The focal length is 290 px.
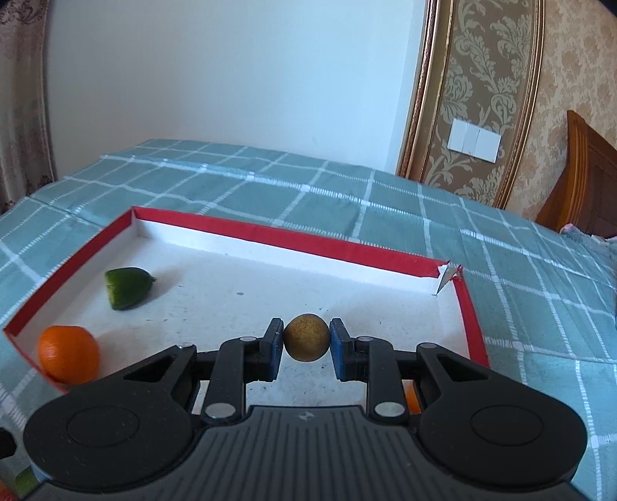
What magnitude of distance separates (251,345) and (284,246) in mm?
160

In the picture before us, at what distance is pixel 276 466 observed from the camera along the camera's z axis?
42mm

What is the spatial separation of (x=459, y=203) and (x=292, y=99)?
0.516 metres

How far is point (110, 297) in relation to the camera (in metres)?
0.180

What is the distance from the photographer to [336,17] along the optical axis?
0.564 m

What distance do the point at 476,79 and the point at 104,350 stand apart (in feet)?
2.949

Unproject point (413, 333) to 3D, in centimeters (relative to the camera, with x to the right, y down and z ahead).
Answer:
(8.3, 6.0, 21.0)

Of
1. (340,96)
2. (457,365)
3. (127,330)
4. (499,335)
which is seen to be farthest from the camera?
(340,96)

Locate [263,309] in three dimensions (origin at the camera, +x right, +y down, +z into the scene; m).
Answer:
(-0.032, 0.039, 0.214)

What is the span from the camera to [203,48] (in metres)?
0.608

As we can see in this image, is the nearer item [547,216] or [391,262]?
[391,262]

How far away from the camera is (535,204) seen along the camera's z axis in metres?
0.807

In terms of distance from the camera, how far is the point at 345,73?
0.658m

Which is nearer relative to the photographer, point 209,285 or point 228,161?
point 209,285

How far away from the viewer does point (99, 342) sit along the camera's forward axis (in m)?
0.163

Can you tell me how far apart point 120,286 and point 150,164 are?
36.9 cm

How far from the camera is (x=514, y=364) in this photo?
18.8 centimetres

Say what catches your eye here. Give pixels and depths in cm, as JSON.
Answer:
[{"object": "red-rimmed tray", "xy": [270, 231], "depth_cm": 24.9}, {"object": "small round brown fruit", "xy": [307, 344], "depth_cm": 11.8}, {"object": "green cut fruit", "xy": [127, 287], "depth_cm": 18.4}, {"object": "orange", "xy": [68, 357], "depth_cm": 11.4}]
